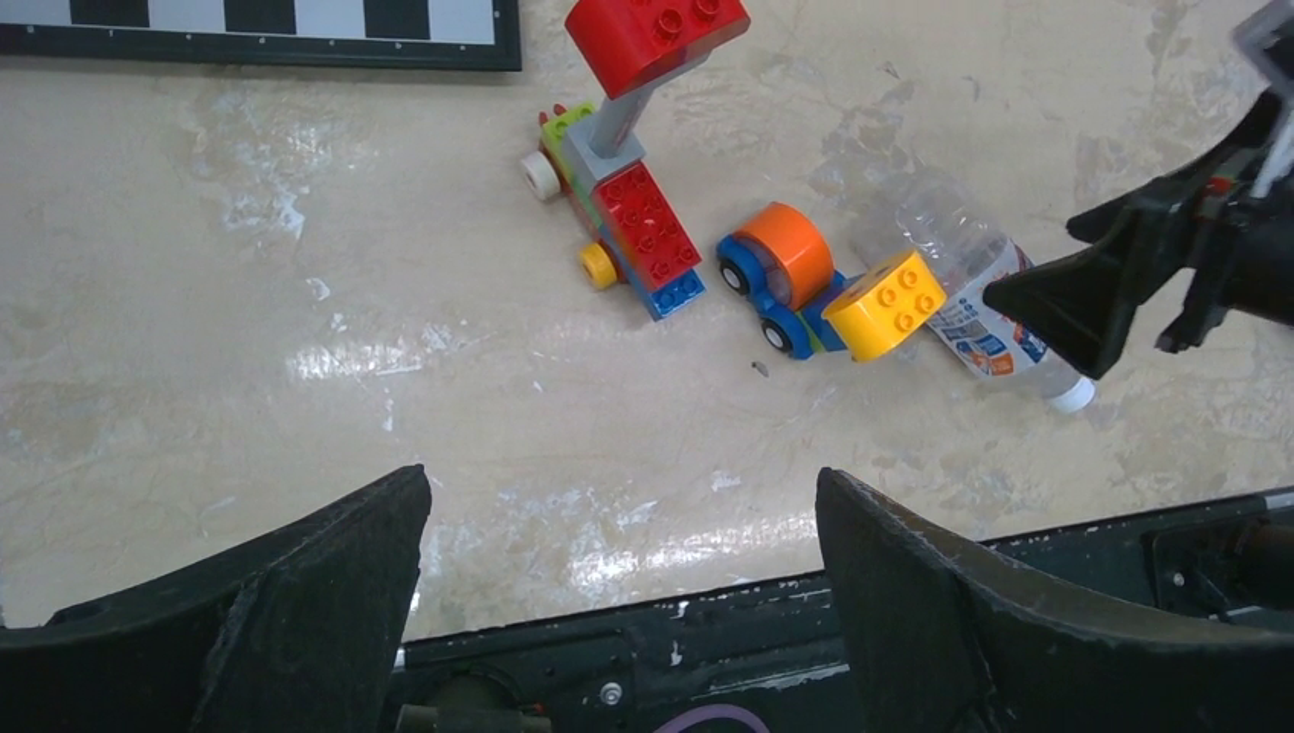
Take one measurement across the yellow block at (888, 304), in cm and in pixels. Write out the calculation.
True span ≈ 5.9 cm
Edge pixels: (841, 338), (932, 273)
Span in the image = sqrt((932 - 841)^2 + (338 - 273)^2) = 112 px
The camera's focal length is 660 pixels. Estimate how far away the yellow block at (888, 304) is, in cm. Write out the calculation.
Distance from the camera = focal length * true span / span in the image = 660 * 5.9 / 112 = 34.8 cm
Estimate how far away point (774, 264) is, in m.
0.390
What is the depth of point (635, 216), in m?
0.351
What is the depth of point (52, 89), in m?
0.347
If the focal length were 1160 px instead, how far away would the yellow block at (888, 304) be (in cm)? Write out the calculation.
Distance from the camera = focal length * true span / span in the image = 1160 * 5.9 / 112 = 61.1 cm
